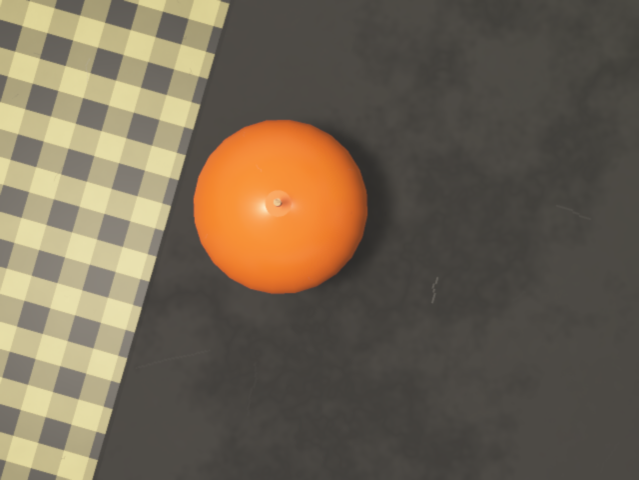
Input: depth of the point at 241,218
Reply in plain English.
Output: Looks like 41.7 cm.
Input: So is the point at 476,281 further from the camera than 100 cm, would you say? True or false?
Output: False.
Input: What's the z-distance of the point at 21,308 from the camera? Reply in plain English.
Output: 111.1 cm or so.
